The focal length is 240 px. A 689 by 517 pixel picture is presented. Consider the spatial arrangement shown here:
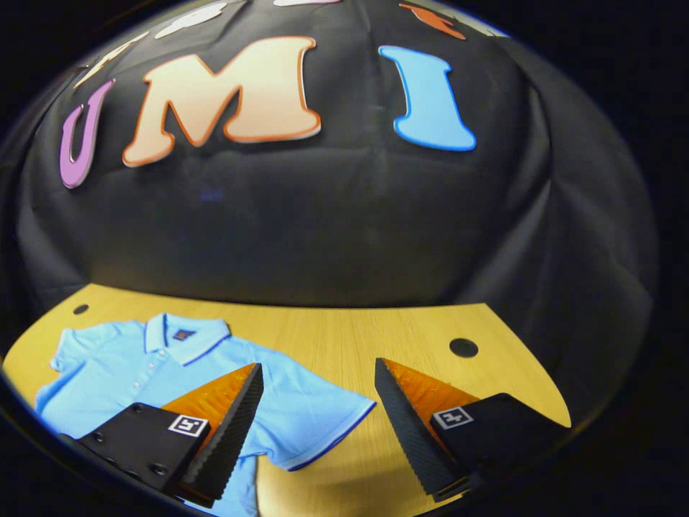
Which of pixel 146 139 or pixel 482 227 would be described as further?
pixel 482 227

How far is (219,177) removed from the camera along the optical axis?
1.051 ft

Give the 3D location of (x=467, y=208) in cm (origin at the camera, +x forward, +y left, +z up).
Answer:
(40.6, -25.0, 11.3)

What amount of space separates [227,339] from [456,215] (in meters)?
0.481

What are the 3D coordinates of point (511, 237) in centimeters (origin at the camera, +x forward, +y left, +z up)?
(45.9, -41.8, 6.2)

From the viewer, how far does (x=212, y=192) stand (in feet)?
1.079

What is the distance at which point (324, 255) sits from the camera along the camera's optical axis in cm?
40.2

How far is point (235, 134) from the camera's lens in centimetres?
29.7

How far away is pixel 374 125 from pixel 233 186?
26.5cm

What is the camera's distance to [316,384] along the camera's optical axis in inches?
9.60

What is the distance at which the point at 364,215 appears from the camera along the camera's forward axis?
15.06 inches

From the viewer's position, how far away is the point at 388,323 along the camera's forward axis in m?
0.375

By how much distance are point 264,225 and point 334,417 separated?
33.8 cm

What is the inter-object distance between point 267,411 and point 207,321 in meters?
0.225

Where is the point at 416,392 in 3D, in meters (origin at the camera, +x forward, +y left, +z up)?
(0.096, -0.040, -0.077)

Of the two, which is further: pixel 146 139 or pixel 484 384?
pixel 146 139

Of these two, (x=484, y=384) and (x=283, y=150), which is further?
(x=283, y=150)

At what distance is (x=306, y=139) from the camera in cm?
32.3

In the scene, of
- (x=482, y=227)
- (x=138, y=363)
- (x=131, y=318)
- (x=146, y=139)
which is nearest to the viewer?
(x=138, y=363)

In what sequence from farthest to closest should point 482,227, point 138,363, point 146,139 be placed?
1. point 482,227
2. point 146,139
3. point 138,363

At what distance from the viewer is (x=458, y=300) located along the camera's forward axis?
492mm

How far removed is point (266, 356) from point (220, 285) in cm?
20.3

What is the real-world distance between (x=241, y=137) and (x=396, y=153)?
10.30 inches
